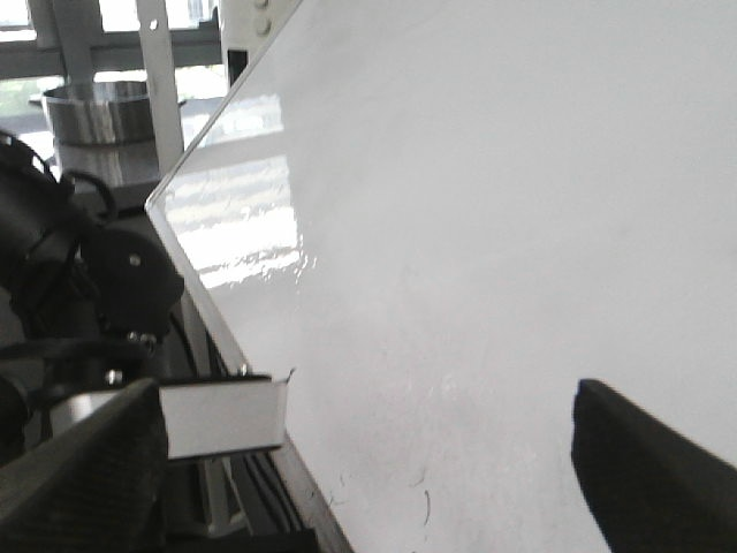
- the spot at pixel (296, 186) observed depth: 595 millimetres
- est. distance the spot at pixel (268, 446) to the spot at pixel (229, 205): 507 millimetres
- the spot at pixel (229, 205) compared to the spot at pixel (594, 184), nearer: the spot at pixel (594, 184)
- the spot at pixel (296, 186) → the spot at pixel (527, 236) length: 300 millimetres
